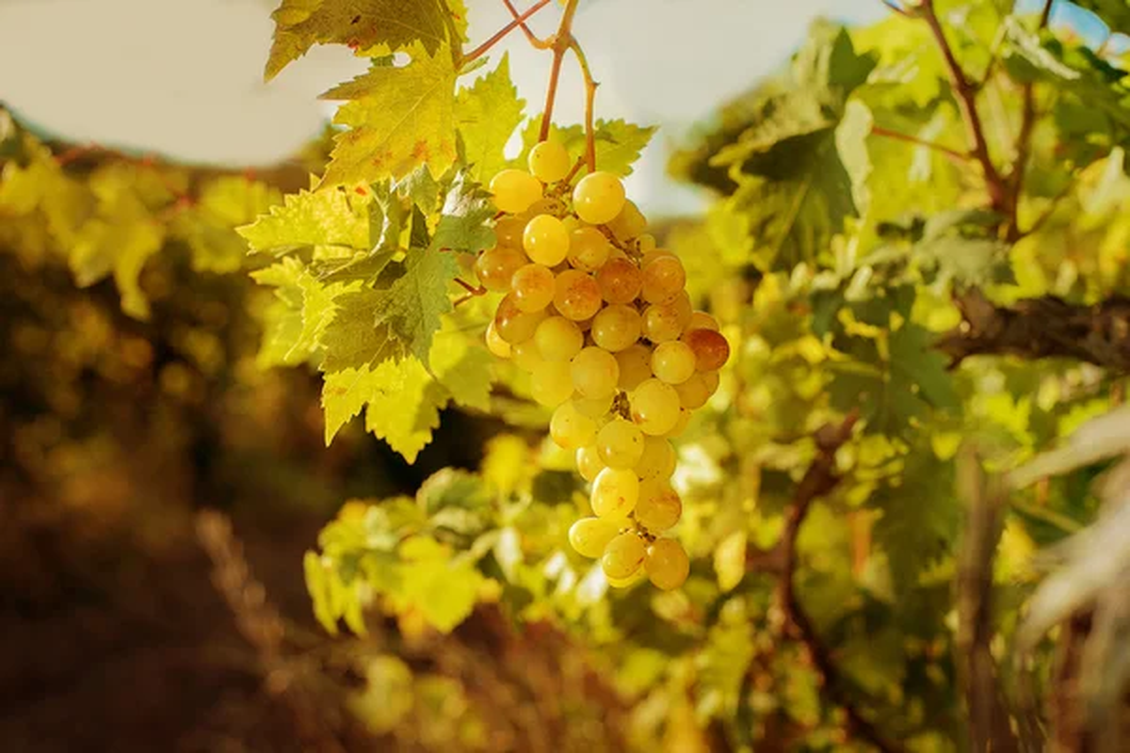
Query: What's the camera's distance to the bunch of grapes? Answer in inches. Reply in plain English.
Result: The bunch of grapes is at a depth of 17.2 inches.
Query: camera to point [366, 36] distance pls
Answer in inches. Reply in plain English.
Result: The estimated depth of point [366, 36] from the camera is 17.5 inches.
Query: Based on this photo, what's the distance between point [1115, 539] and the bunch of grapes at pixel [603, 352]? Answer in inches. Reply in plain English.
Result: The distance separating point [1115, 539] and the bunch of grapes at pixel [603, 352] is roughly 7.2 inches.
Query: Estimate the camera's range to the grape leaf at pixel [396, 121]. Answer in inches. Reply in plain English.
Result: In camera coordinates, the grape leaf at pixel [396, 121] has a depth of 17.4 inches.
